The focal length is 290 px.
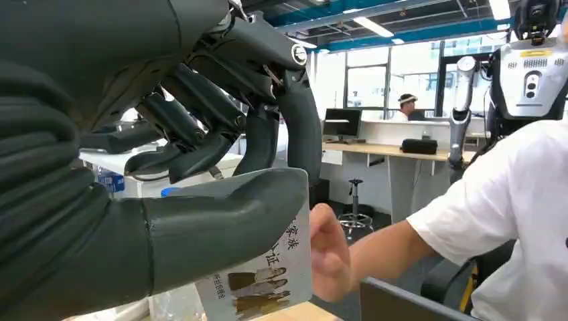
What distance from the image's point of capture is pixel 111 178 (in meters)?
0.765

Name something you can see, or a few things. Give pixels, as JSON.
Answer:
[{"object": "card", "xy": [268, 277]}]
